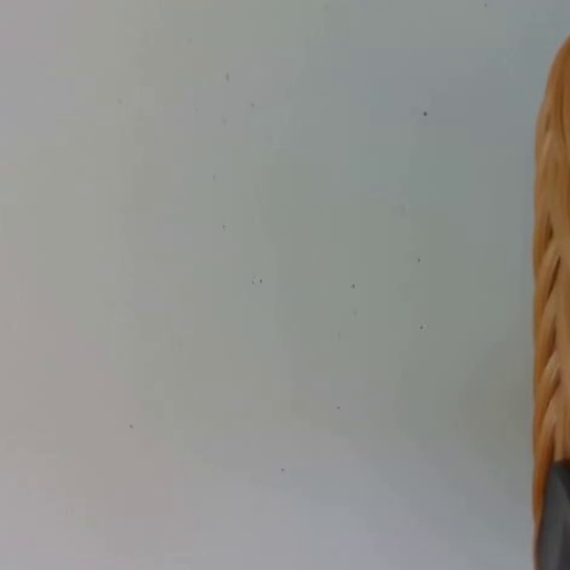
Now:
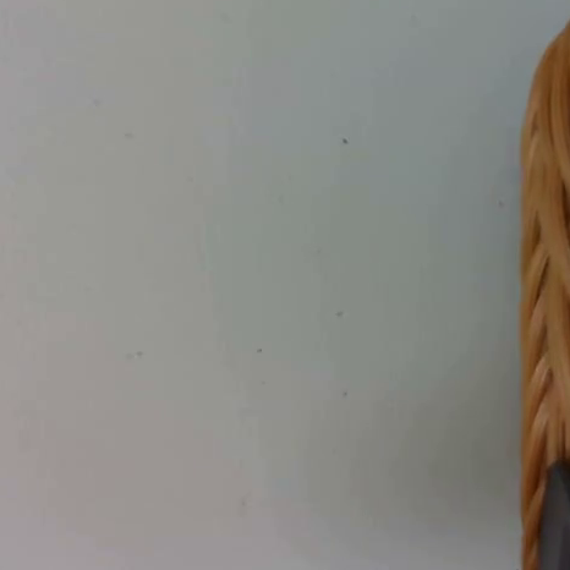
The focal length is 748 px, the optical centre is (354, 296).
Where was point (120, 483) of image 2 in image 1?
[251, 379]
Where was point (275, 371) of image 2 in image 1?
[370, 304]
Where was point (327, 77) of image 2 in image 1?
[421, 68]
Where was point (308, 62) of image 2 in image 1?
[406, 56]
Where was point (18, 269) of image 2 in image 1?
[185, 211]
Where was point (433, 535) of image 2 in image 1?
[494, 451]
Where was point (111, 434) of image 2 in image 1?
[246, 341]
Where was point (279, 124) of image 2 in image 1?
[381, 105]
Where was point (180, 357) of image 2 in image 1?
[298, 287]
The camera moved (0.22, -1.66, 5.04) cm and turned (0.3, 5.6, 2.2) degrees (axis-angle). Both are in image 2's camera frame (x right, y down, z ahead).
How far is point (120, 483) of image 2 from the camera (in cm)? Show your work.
In image 1: (251, 379)
Lens distortion: small
With the camera's turn undone = (251, 379) rotated by (-0.3, -5.6, -2.2) degrees = (179, 390)
Parallax in y = 390 - 483 = -93 px
Pixels from centre = 390 - 296 = 94 px
Depth = (focal length * move down - pixels from centre * move ahead) / parallax = (748 * (-1.66) - 94 * 5.04) / (-93) = (-1241.68 - 473.76) / (-93) = -1715.44 / (-93) = 18.4 cm
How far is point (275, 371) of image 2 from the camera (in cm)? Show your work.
In image 1: (370, 304)
Lens distortion: small
With the camera's turn undone = (370, 304) rotated by (-0.3, -5.6, -2.2) degrees = (297, 309)
Parallax in y = 309 - 371 = -62 px
Pixels from centre = 309 - 296 = 13 px
Depth = (focal length * move down - pixels from centre * move ahead) / parallax = (748 * (-1.66) - 13 * 5.04) / (-62) = (-1241.68 - 65.52) / (-62) = -1307.2 / (-62) = 21.1 cm
